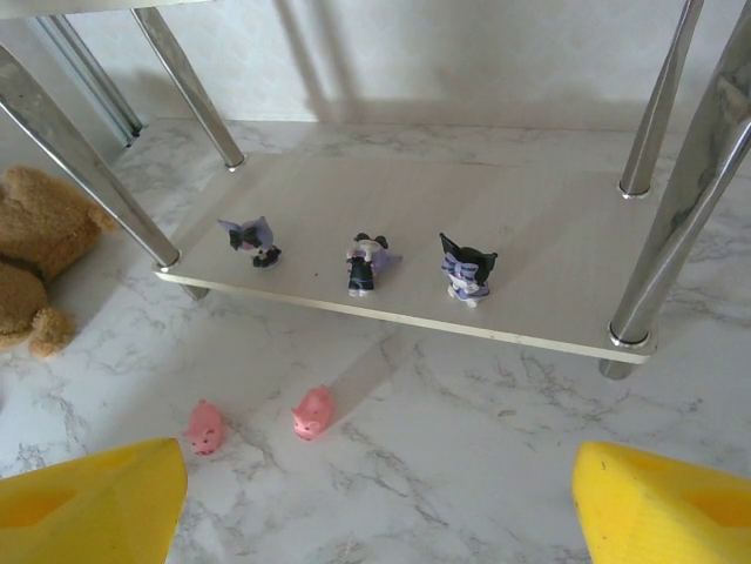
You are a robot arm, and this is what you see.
the small pink pig toy at x=313, y=411 width across	4 centimetres.
line length the purple figurine at x=251, y=237 to the shelf leg at x=718, y=138	35 centimetres.
the purple figurine at x=251, y=237 z distance from camera	43 centimetres.
